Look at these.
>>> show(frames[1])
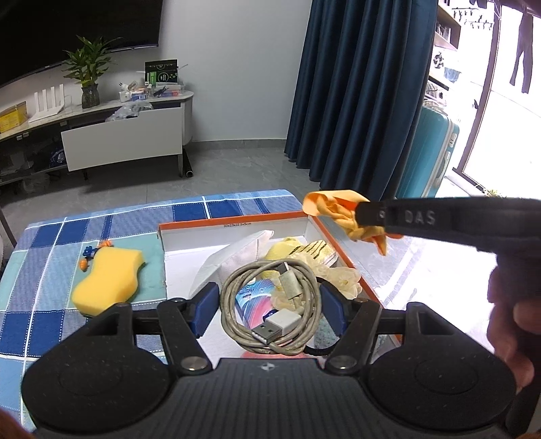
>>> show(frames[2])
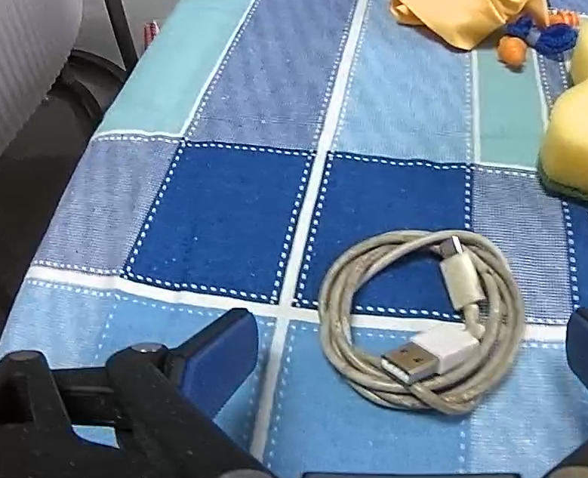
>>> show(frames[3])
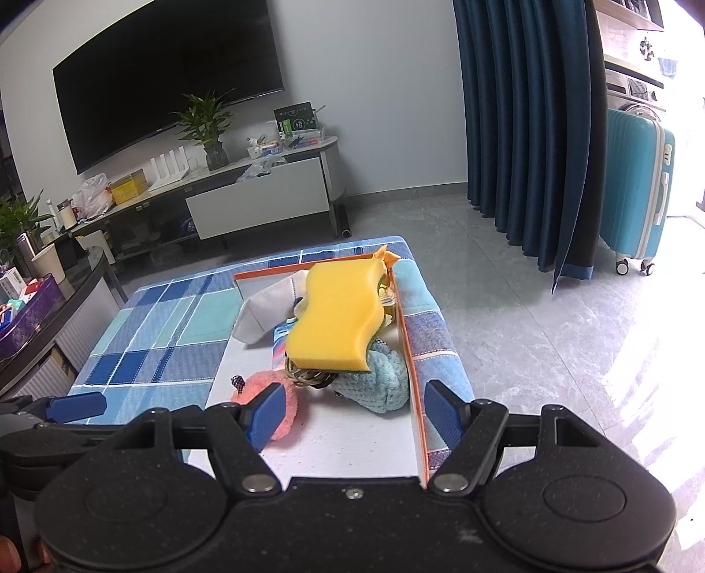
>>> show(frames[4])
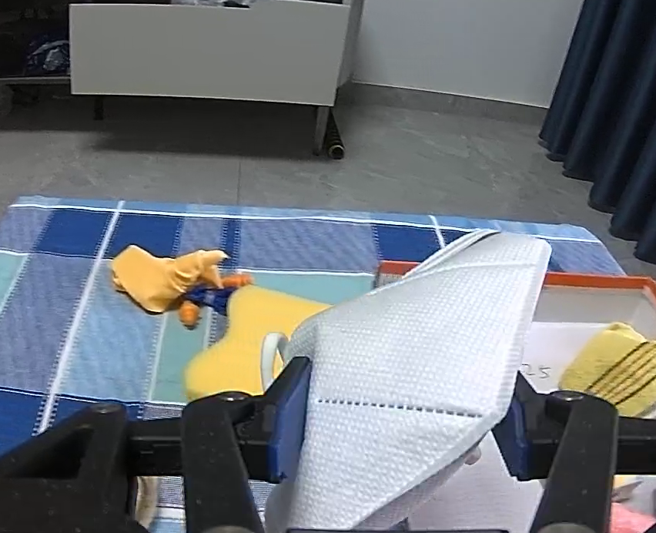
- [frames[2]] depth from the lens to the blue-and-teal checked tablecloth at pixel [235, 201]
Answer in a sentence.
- The blue-and-teal checked tablecloth at pixel [235, 201] sits 21.8 cm from the camera.
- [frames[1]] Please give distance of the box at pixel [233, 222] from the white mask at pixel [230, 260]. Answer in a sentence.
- Going straight from the box at pixel [233, 222] to the white mask at pixel [230, 260] covers 11.4 cm.
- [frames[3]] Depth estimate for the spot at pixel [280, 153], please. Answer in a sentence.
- The spot at pixel [280, 153] is at a depth of 129.0 cm.
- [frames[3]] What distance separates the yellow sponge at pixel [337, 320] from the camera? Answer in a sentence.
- The yellow sponge at pixel [337, 320] has a depth from the camera of 26.1 cm.
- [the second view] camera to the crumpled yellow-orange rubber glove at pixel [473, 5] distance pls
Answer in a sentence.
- Along the camera's viewing axis, the crumpled yellow-orange rubber glove at pixel [473, 5] is 24.9 cm out.
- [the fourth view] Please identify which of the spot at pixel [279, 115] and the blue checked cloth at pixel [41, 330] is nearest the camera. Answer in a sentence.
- In the comparison between the spot at pixel [279, 115] and the blue checked cloth at pixel [41, 330], the closer to the camera is the blue checked cloth at pixel [41, 330].
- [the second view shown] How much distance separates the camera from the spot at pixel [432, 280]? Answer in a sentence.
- Judging by eye, the spot at pixel [432, 280] is 18.7 cm from the camera.
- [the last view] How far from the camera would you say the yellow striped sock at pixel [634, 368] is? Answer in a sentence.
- The scene depth at the yellow striped sock at pixel [634, 368] is 32.9 cm.
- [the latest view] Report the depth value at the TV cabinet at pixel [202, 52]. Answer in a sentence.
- The z-distance from the camera to the TV cabinet at pixel [202, 52] is 115.2 cm.
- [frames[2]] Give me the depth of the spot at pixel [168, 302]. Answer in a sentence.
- The estimated depth of the spot at pixel [168, 302] from the camera is 19.4 cm.
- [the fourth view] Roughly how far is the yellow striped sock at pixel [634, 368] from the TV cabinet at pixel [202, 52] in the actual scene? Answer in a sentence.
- distance from the yellow striped sock at pixel [634, 368] to the TV cabinet at pixel [202, 52] is roughly 108.1 cm
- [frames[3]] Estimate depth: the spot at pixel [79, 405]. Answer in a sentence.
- Looking through the camera, the spot at pixel [79, 405] is about 16.0 cm away.
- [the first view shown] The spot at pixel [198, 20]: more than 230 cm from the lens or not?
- no
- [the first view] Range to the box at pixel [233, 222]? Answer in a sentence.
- Seen from the camera, the box at pixel [233, 222] lies at a depth of 35.8 cm.
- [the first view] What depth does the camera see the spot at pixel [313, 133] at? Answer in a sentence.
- The z-distance from the camera to the spot at pixel [313, 133] is 143.2 cm.
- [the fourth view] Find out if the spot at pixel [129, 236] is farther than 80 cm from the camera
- no
